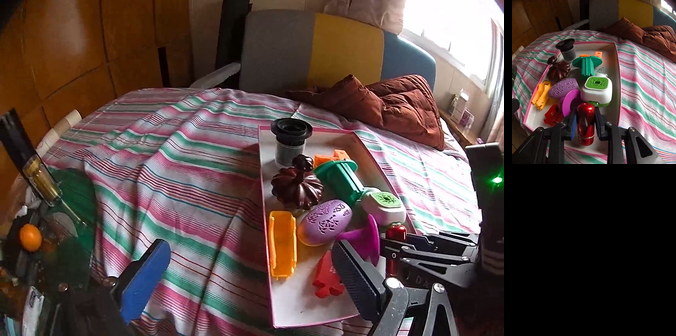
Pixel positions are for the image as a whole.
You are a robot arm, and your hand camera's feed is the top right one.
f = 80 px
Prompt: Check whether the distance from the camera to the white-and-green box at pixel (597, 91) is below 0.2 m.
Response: yep

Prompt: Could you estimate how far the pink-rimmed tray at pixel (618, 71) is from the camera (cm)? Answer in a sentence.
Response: From the viewpoint of this photo, the pink-rimmed tray at pixel (618, 71) is 16.7 cm away.

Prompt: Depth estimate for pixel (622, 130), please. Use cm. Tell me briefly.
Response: The distance from the camera to pixel (622, 130) is 6.8 cm.

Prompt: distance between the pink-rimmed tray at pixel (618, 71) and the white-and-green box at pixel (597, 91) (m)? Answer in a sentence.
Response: The segment joining the pink-rimmed tray at pixel (618, 71) and the white-and-green box at pixel (597, 91) has a length of 0.082 m.

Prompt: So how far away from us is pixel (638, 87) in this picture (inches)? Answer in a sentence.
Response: From where the picture was taken, pixel (638, 87) is about 6.2 in away.

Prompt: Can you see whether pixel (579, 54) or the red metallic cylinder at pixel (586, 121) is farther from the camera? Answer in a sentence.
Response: Looking at pixel (579, 54) and the red metallic cylinder at pixel (586, 121), the one further back is pixel (579, 54).

